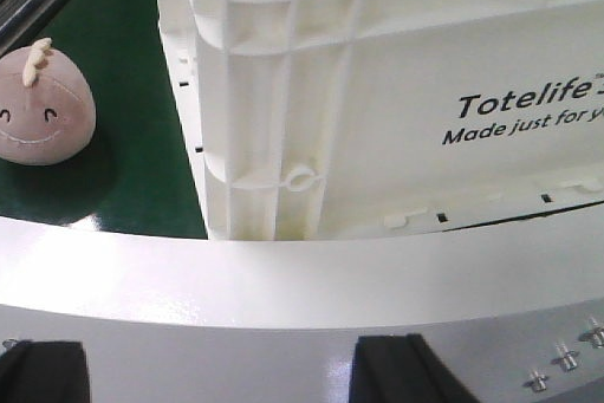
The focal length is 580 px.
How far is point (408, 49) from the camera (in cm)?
27.4
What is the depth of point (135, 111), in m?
0.500
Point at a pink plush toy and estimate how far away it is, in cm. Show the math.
Position in the image: (36, 105)
Endpoints: (10, 53), (57, 162)
Apparent size = √((57 − 10)² + (162 − 53)²) = 119 px
True size ≈ 8.1 cm
Distance = focal length × true size / apparent size = 580 × 8.1 / 119 = 39.5 cm
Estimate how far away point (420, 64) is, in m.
0.284
